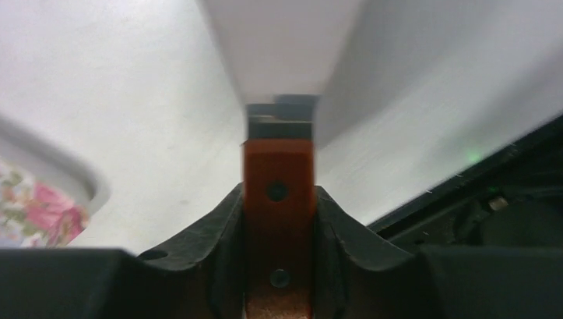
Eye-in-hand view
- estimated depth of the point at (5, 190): 8 inches
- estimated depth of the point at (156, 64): 5 inches
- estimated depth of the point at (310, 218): 4 inches
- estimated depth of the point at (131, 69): 5 inches
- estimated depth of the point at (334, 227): 4 inches
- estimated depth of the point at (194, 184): 7 inches
